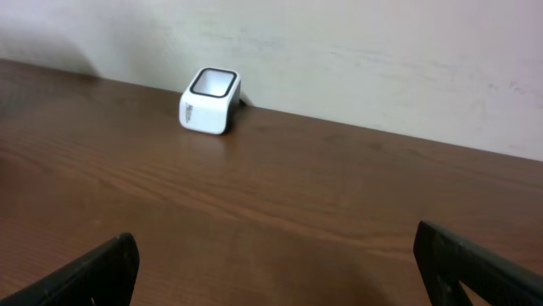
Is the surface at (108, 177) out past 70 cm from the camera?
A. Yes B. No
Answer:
B.
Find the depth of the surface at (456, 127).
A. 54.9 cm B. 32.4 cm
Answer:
A.
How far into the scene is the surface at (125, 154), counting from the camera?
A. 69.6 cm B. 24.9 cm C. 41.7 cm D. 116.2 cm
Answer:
C.
